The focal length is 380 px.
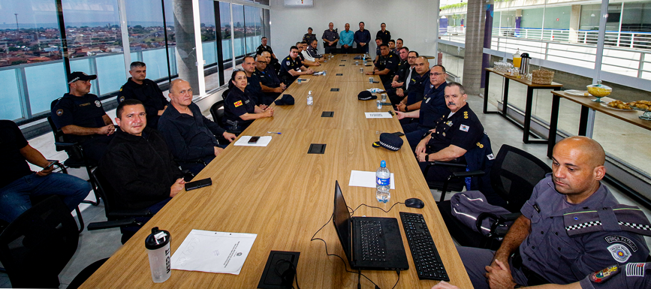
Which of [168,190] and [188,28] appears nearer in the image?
[168,190]

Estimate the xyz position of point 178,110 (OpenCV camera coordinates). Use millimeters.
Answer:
(-1393, -320, 3600)

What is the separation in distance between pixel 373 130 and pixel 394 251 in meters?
2.14

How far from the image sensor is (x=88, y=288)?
1534 mm

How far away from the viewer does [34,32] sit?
4441 mm

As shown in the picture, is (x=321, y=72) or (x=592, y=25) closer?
(x=592, y=25)

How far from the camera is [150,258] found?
5.09 feet

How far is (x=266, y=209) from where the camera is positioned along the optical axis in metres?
2.15

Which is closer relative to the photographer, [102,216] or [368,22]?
[102,216]

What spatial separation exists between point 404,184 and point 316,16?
521 inches

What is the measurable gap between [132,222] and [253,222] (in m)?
0.74

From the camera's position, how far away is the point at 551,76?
17.1ft

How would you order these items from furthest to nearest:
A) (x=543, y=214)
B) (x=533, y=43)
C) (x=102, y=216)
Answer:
(x=533, y=43) → (x=102, y=216) → (x=543, y=214)

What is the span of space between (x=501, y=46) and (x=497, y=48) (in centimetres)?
23

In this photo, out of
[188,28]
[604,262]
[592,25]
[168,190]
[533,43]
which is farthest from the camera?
[188,28]

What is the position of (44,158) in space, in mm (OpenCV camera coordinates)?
(-2413, 119, 3256)

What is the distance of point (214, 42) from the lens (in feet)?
30.7

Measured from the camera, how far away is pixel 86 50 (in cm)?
534

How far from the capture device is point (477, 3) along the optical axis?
875 centimetres

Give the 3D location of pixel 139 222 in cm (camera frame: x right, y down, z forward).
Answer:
(-128, 54, 261)

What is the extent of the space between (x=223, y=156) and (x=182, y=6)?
19.6ft

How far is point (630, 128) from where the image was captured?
4.86m

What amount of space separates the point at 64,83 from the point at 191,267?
4868 millimetres
